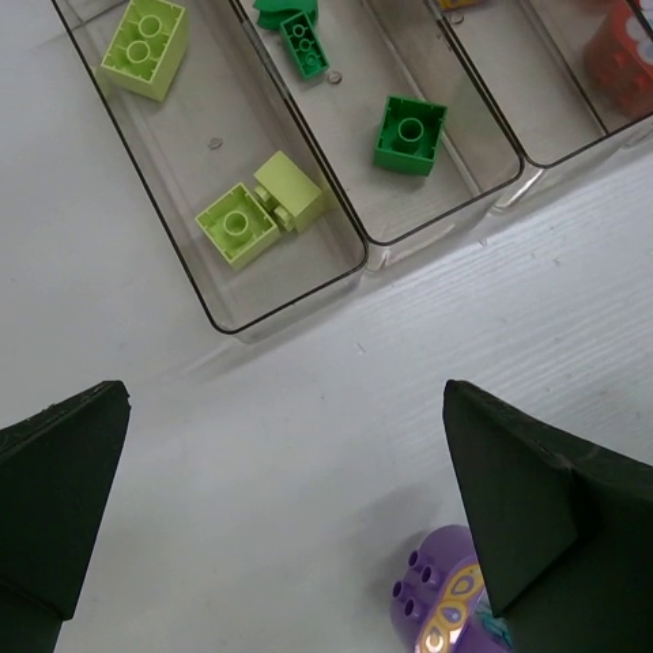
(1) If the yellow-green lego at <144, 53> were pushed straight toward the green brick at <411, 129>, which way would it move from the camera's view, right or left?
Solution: right
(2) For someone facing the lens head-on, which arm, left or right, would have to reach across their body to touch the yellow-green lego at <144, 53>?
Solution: left
